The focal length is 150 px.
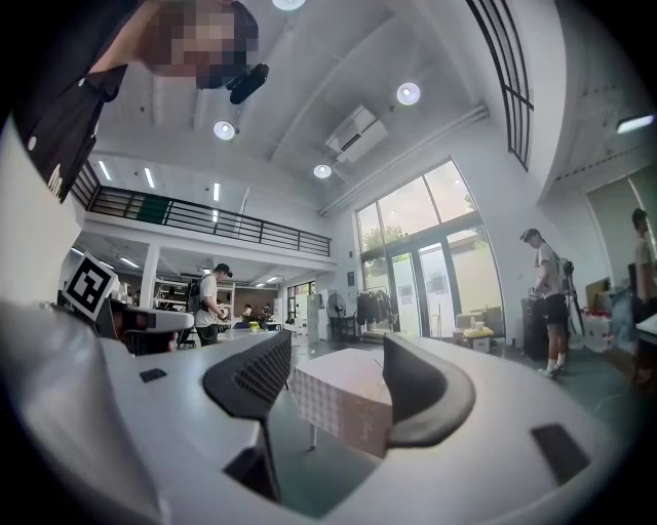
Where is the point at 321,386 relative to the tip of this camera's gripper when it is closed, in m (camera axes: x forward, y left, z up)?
(0.611, 0.051, -0.666)

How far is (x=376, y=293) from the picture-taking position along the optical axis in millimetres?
3936

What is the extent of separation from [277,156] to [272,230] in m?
2.763

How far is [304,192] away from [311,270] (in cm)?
316.8

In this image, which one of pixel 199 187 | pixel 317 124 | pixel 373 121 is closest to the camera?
pixel 373 121

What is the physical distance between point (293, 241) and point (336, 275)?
1.978 m

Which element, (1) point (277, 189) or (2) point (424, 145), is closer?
(2) point (424, 145)

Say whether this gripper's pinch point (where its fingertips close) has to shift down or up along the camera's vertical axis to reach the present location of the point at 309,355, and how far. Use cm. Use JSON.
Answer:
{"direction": "down", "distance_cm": 226.5}

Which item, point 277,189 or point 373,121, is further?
point 277,189

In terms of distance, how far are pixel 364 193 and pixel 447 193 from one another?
2669 mm

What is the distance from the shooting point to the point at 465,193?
2799mm

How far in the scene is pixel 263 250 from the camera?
4.013 m

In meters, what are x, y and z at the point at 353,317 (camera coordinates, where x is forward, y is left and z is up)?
(4.589, -0.665, -1.847)

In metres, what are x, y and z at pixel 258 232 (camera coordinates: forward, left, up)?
(4.329, 2.217, 0.775)

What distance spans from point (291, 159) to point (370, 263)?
15.200 feet

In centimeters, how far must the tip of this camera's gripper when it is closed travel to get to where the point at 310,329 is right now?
608.9

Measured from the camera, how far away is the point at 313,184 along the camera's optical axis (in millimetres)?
6114

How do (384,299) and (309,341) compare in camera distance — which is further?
(309,341)

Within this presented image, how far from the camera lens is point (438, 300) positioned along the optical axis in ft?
10.158

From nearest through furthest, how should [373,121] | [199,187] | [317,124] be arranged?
[373,121], [317,124], [199,187]

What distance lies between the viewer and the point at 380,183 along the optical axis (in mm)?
4591

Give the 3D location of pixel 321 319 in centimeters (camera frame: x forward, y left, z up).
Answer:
(508.5, 35.7, -211.6)

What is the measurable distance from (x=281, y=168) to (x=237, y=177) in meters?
1.701

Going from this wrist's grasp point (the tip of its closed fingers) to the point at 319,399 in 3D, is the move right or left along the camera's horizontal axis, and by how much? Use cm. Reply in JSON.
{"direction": "left", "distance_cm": 6.5}

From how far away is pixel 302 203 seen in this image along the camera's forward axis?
5.774 meters

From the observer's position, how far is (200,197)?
5367 millimetres

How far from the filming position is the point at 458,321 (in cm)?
238.6
